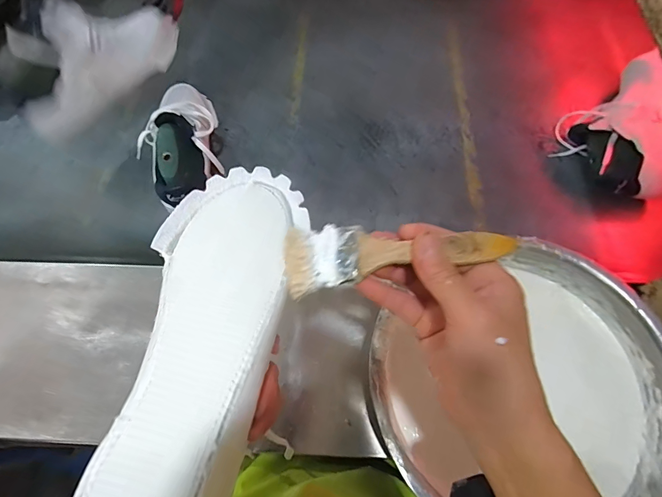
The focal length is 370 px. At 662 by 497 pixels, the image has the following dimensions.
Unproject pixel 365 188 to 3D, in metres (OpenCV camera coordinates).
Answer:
(0.060, -0.104, 0.648)

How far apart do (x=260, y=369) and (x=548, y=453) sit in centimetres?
17.5

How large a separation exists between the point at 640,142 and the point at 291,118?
0.579 m

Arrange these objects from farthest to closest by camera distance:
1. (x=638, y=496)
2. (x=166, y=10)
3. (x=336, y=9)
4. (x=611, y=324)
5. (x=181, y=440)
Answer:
(x=336, y=9) → (x=166, y=10) → (x=611, y=324) → (x=638, y=496) → (x=181, y=440)

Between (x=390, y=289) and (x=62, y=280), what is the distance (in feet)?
1.812

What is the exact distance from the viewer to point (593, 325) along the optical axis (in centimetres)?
46.6

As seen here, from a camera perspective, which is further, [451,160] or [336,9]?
[336,9]

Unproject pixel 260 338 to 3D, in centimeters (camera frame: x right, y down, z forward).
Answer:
(-4.7, 6.0, 24.9)

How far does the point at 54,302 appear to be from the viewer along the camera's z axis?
563 mm

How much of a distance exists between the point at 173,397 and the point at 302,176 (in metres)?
0.482

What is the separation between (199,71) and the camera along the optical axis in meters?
0.776

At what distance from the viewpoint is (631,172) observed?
0.581 m

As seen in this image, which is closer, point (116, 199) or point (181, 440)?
point (181, 440)

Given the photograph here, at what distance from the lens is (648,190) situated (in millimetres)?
569

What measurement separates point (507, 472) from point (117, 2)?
3.844 feet

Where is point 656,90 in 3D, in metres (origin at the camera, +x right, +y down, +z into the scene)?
(0.522, -0.254, 0.596)

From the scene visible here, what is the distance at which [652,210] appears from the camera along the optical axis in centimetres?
61.3

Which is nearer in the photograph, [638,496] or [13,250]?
[638,496]

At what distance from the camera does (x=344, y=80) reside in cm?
73.9

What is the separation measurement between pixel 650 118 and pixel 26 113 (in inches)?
37.57

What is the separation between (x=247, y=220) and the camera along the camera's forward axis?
12.01 inches

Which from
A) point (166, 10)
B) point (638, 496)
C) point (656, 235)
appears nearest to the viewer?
point (638, 496)

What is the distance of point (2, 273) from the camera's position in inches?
21.70
